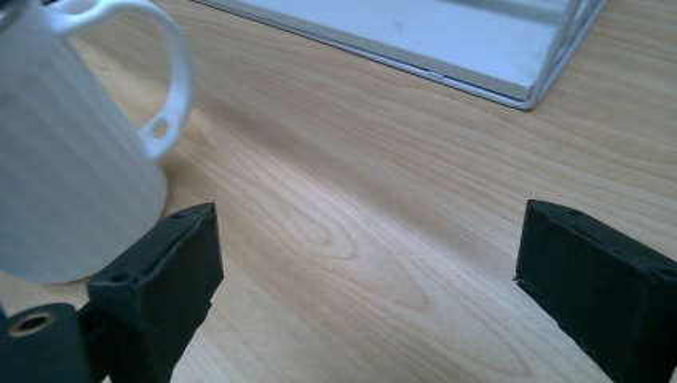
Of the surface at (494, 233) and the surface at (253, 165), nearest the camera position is the surface at (494, 233).
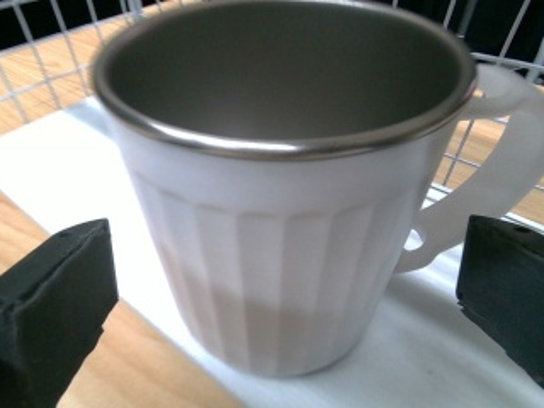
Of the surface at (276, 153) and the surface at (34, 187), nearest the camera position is the surface at (276, 153).
